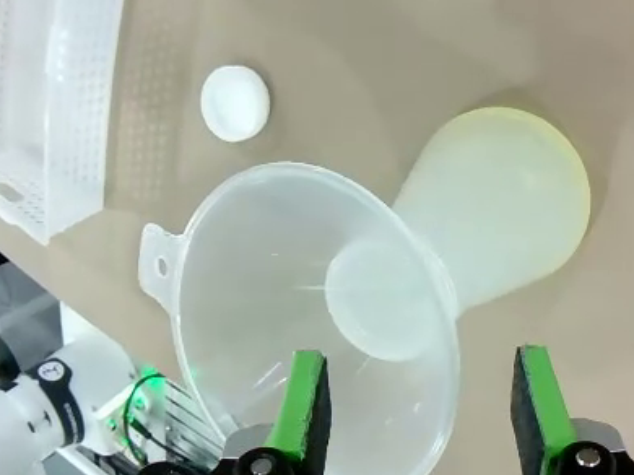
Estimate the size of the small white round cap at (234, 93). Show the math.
Actual span ≈ 5.5 cm
Endpoints: (234, 65), (234, 142)
Span in the image = 142 − 65 = 77 px
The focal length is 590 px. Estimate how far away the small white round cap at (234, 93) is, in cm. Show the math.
Depth = focal length × actual span / span in the image = 590 × 5.5 / 77 = 42.1 cm
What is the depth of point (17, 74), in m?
0.516
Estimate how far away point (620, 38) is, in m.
0.293
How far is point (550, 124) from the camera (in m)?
0.323
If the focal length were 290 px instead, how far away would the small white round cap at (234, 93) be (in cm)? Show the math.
Depth = focal length × actual span / span in the image = 290 × 5.5 / 77 = 20.7 cm
